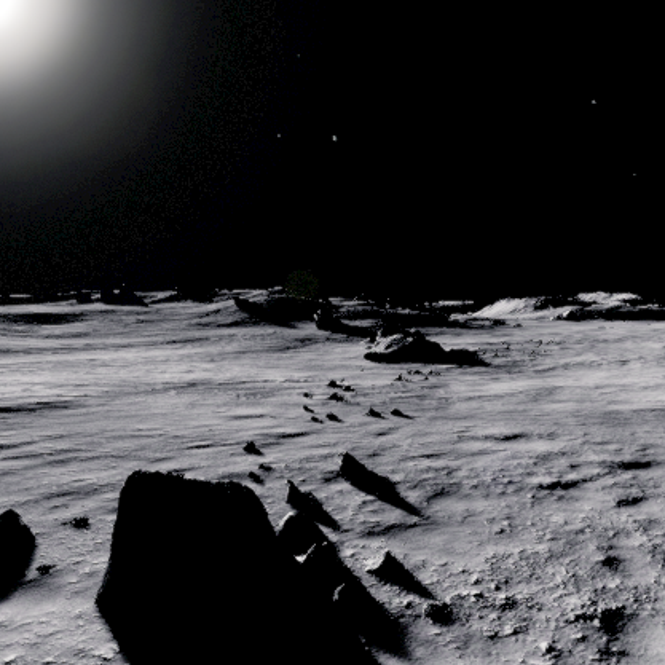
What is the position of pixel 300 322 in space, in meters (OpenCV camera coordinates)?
(-4.39, -1.14, 78.41)

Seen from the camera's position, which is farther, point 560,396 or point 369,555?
point 560,396

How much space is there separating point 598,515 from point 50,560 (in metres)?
7.46

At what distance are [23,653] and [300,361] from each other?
112 feet

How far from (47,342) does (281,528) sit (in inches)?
2500

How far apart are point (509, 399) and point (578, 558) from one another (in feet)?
40.9

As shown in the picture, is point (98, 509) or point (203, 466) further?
point (203, 466)

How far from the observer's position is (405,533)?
687 cm

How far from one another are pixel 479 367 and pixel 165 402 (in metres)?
19.5

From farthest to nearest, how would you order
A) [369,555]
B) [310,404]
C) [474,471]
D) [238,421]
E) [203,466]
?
[310,404] > [238,421] > [203,466] > [474,471] > [369,555]

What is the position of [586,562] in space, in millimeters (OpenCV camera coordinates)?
(3092, 2805, 5740)

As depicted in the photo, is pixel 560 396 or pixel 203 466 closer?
pixel 203 466

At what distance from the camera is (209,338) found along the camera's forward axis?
63028mm

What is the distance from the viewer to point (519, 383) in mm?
22400

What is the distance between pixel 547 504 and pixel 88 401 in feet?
56.1

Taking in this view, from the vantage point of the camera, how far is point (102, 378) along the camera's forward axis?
87.5 feet

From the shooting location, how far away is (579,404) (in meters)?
16.3

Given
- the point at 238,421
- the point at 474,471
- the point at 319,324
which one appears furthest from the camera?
the point at 319,324

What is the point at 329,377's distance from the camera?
2678cm

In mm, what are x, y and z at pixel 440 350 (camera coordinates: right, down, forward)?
(8167, 1409, 37086)

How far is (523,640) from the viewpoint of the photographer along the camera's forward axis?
14.2 ft

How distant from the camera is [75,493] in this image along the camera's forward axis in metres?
9.19

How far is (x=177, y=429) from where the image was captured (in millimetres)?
14258
